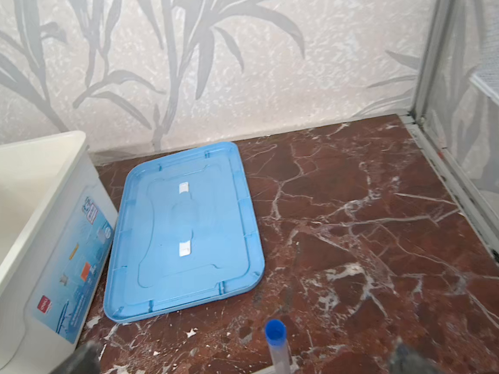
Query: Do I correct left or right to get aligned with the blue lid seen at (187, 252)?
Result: Left.
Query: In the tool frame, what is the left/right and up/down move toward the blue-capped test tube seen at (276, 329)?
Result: Right 2.9 centimeters / down 10.1 centimeters.
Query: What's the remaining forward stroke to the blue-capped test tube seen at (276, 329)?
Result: 9.2 centimeters.
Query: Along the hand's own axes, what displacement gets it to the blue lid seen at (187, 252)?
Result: Left 8.3 centimeters / down 21.0 centimeters / forward 32.1 centimeters.
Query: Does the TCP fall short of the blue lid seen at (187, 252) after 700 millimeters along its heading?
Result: No.
